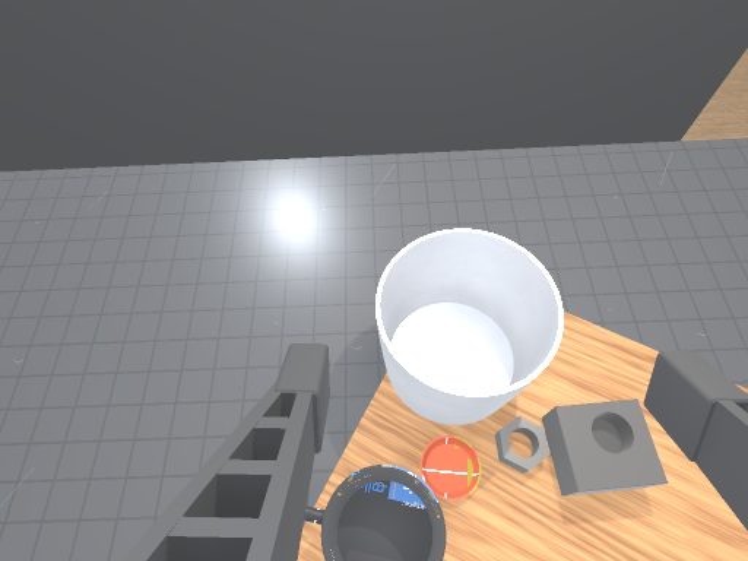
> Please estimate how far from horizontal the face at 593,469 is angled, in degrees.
0 deg
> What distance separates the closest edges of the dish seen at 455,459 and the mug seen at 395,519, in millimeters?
8 millimetres
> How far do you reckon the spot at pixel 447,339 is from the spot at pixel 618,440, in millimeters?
169 millimetres
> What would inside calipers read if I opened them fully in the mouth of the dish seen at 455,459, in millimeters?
49 millimetres
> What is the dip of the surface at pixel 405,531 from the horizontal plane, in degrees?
0 deg
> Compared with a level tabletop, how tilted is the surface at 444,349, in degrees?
0 deg
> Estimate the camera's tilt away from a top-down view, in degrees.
29 deg
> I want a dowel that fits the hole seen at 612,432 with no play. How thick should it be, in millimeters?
33 millimetres
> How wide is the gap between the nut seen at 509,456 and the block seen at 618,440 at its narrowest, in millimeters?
7 millimetres
